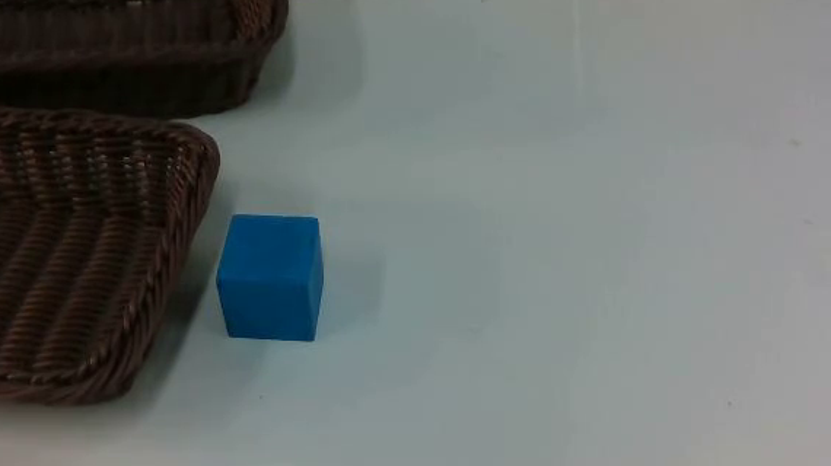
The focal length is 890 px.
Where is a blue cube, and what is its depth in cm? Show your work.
Location: (271, 275)
Opposite edges: (267, 338), (271, 216)
Apparent size = √((271 − 267)² + (338 − 216)²) = 122 px
Actual size ≈ 6.8 cm
Depth = focal length × actual size / apparent size = 890 × 6.8 / 122 = 49.6 cm
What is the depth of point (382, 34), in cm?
68.2
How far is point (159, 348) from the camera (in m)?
0.497
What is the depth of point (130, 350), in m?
0.428
